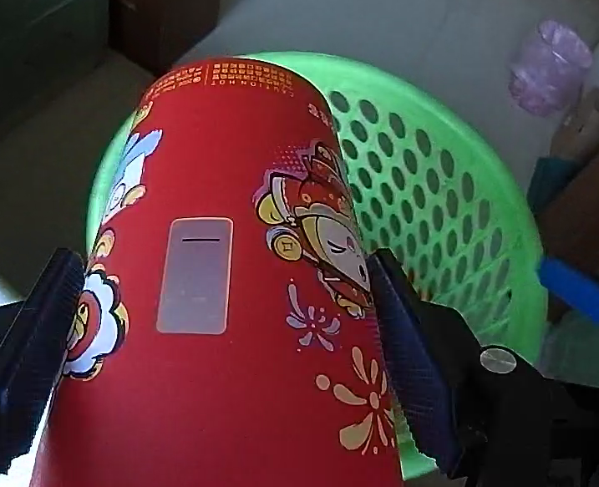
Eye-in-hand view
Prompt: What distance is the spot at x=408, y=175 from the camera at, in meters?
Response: 0.393 m.

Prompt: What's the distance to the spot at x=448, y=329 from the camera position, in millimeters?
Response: 95 mm.

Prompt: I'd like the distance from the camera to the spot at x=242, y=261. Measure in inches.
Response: 3.7 in.

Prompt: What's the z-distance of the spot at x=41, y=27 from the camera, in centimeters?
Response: 92.0 cm.

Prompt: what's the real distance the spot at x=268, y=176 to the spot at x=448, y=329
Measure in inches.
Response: 1.9 in.

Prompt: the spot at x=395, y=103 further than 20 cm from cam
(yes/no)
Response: Yes.

